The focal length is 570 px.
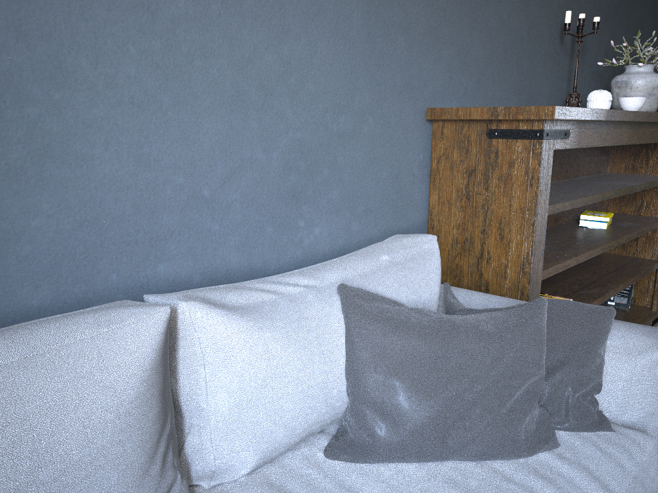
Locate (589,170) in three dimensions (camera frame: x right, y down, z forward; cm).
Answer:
(143, -47, 313)

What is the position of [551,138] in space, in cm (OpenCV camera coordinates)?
(70, -37, 179)

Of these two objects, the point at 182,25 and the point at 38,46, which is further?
the point at 182,25

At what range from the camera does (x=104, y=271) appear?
1.24 meters

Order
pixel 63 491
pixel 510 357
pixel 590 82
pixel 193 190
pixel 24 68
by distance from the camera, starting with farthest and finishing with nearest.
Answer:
pixel 590 82
pixel 193 190
pixel 510 357
pixel 24 68
pixel 63 491

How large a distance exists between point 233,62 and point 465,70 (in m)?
1.09

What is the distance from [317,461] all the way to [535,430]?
48 cm

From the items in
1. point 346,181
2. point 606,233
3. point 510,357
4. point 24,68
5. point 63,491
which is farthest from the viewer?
point 606,233

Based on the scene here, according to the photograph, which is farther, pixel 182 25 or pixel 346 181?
pixel 346 181

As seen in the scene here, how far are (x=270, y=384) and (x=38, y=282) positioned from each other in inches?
20.0

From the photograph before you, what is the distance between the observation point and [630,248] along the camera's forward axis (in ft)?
10.9

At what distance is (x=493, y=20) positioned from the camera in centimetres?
224

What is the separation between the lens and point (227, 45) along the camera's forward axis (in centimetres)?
137

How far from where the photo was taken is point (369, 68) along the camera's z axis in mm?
1755

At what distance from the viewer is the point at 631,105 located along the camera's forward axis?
2.56 meters

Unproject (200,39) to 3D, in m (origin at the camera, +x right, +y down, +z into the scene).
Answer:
(-0.30, -0.50, 1.32)

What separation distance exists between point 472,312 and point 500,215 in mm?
555

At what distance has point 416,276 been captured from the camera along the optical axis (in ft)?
4.96

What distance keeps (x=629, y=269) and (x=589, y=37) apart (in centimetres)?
123

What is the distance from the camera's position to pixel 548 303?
57.8 inches

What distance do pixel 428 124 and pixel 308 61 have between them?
0.62 metres

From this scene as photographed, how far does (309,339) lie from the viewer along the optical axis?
1178mm

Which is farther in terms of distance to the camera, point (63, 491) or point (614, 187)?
point (614, 187)
